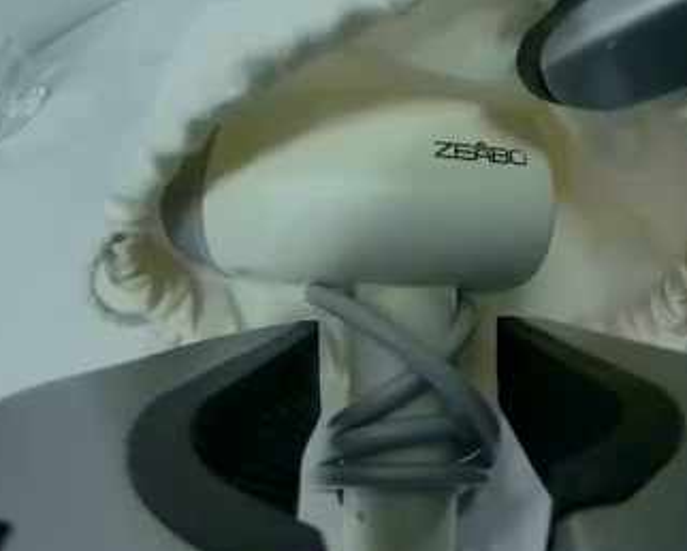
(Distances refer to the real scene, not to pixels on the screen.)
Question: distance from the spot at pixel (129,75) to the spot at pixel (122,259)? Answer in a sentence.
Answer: The direct distance between the spot at pixel (129,75) and the spot at pixel (122,259) works out to 18.2 centimetres.

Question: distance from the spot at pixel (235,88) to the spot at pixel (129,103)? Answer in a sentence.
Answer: The direct distance between the spot at pixel (235,88) and the spot at pixel (129,103) works out to 18.2 centimetres.

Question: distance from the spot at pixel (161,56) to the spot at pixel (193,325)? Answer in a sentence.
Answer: The direct distance between the spot at pixel (161,56) and the spot at pixel (193,325) works out to 19.4 centimetres.

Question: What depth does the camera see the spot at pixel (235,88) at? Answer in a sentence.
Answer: The depth of the spot at pixel (235,88) is 5.5 centimetres.

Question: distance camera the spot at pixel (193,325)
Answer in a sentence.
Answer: Seen from the camera, the spot at pixel (193,325) lies at a depth of 12.8 centimetres.

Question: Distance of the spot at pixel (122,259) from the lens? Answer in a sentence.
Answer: The picture puts the spot at pixel (122,259) at a depth of 8.7 centimetres.

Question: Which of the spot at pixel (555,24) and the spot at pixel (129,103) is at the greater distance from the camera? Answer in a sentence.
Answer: Out of the spot at pixel (555,24) and the spot at pixel (129,103), the one further from the camera is the spot at pixel (129,103).

